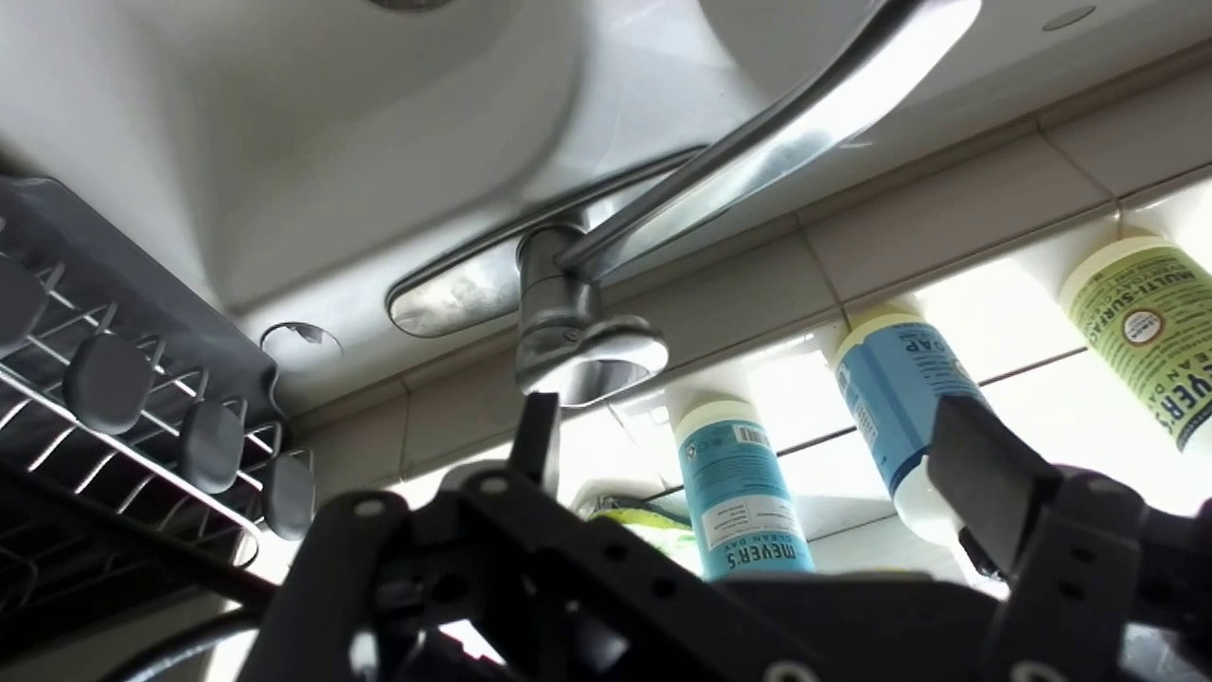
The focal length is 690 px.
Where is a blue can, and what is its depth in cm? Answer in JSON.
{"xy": [739, 498], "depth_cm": 39.3}
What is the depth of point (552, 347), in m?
0.348
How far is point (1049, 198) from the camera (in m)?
0.400
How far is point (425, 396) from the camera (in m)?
0.518
